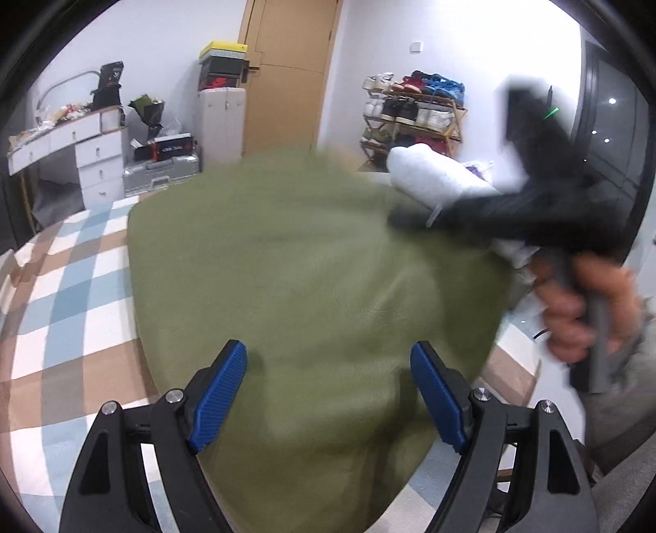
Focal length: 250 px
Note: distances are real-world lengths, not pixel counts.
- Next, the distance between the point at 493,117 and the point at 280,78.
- 1670 millimeters
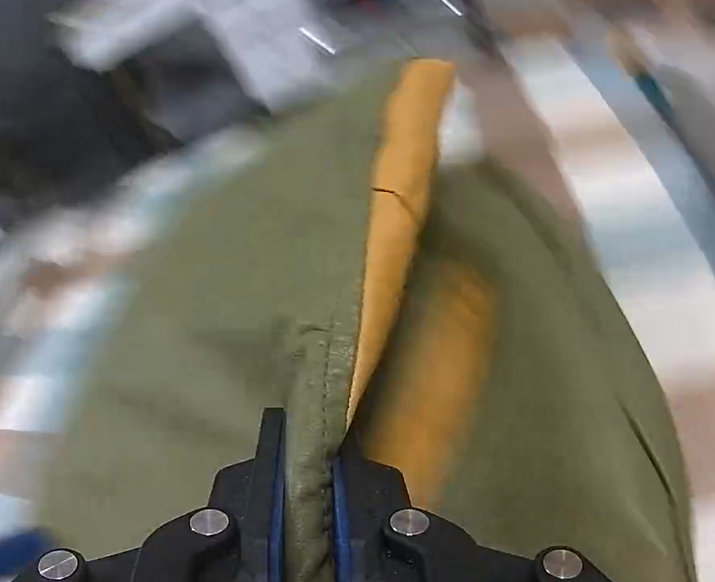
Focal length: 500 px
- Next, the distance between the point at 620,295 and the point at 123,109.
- 2178 millimeters
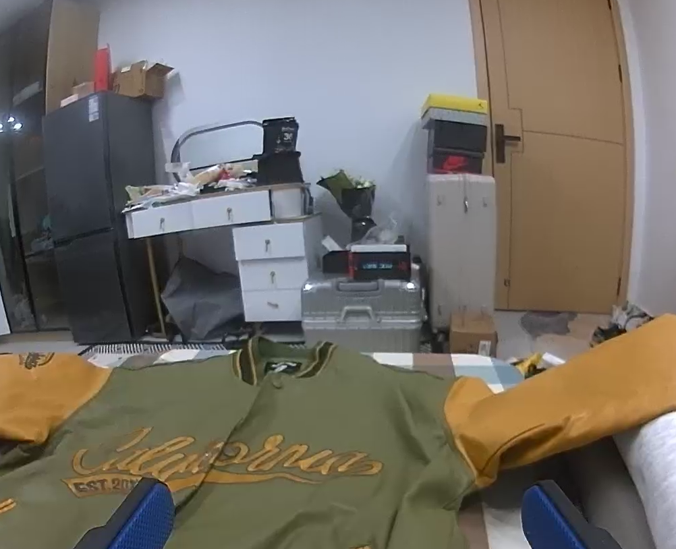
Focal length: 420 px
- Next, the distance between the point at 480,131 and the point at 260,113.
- 1158 millimeters
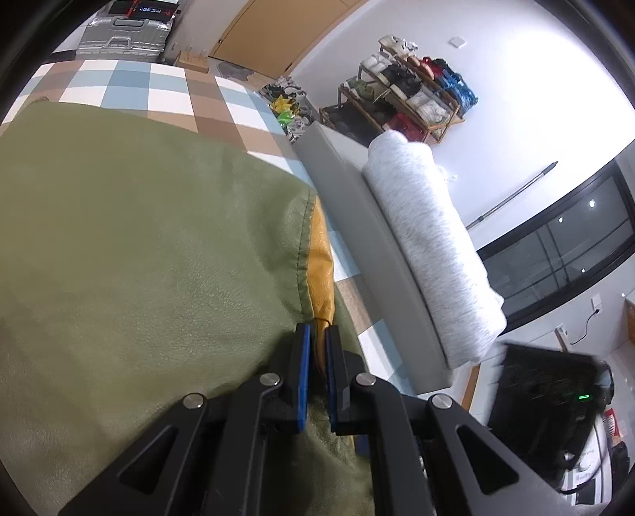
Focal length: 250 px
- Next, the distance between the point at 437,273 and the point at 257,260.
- 216 millimeters
